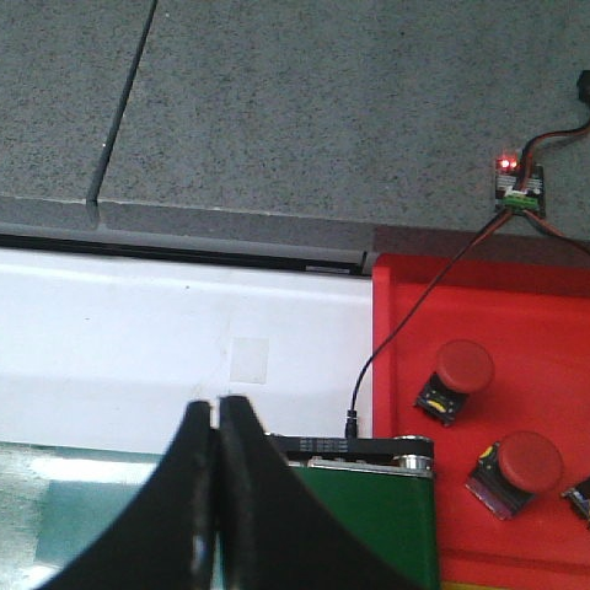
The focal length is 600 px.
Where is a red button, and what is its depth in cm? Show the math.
Location: (530, 460)
Endpoints: (530, 432), (530, 492)
Size in pixels = 492 - 432 = 60 px
Actual size ≈ 3.6 cm
Depth = focal length × actual size / size in pixels = 600 × 3.6 / 60 = 36.0 cm
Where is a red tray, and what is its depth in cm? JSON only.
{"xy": [541, 318], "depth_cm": 50.5}
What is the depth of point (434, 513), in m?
0.371
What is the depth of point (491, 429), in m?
0.457
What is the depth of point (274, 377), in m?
0.495
